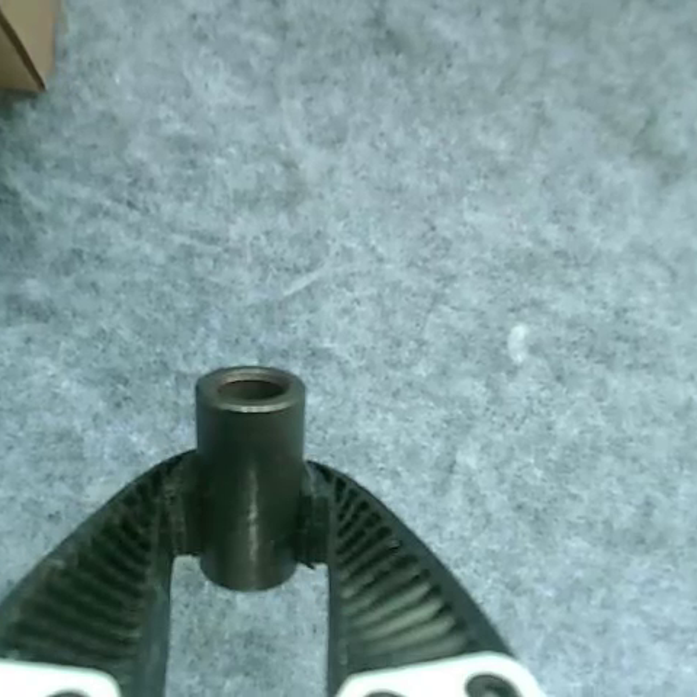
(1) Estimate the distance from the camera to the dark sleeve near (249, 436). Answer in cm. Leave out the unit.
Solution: 10
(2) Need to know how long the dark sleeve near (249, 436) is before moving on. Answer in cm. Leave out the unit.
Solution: 4
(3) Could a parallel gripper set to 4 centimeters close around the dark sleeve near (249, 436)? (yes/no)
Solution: Yes.
